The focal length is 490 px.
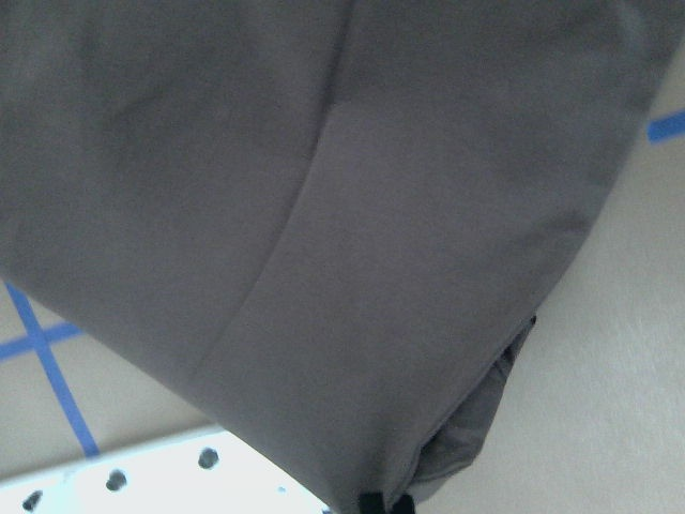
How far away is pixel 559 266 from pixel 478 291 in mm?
38

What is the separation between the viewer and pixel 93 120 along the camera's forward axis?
0.783ft

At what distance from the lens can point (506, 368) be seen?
0.700 ft

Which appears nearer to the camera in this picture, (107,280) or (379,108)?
(379,108)

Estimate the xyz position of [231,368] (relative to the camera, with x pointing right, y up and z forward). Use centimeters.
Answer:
(-5.1, -5.2, 22.7)

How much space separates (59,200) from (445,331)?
0.633 feet

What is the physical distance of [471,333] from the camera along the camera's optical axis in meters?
0.212

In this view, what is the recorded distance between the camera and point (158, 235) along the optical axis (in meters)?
0.231

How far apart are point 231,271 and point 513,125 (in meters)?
0.139

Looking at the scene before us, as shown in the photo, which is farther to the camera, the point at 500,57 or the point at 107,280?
the point at 107,280

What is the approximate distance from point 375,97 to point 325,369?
12.1 centimetres

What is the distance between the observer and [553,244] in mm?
214

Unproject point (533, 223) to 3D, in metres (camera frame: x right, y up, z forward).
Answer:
(0.081, 0.014, 0.210)

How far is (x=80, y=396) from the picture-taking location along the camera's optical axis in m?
0.281

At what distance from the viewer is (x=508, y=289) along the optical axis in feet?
0.703

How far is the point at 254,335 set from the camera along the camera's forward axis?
0.223 meters

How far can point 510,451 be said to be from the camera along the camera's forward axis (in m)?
0.248

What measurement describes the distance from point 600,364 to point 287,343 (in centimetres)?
14.7

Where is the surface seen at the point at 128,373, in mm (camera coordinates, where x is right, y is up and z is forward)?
(-118, -65, 273)

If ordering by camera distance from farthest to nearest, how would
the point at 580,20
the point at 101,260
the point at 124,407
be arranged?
the point at 124,407
the point at 101,260
the point at 580,20

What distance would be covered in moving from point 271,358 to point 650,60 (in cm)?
20.5

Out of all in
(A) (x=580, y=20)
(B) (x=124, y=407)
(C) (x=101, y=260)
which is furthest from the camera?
(B) (x=124, y=407)

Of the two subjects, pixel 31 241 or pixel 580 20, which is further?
pixel 31 241
